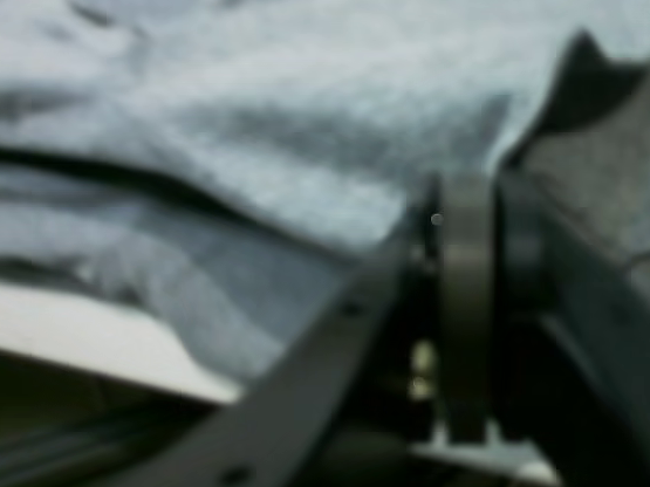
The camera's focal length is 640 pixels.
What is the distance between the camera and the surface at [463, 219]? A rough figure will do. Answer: Depth: 0.09 meters.
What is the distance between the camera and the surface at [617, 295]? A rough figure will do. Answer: Depth: 0.08 meters.
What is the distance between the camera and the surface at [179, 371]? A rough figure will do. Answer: Depth: 0.28 meters.
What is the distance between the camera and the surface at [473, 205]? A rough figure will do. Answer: Depth: 0.10 meters.
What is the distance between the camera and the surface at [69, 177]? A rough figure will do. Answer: Depth: 0.29 meters.
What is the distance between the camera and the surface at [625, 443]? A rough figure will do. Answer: Depth: 0.06 meters.
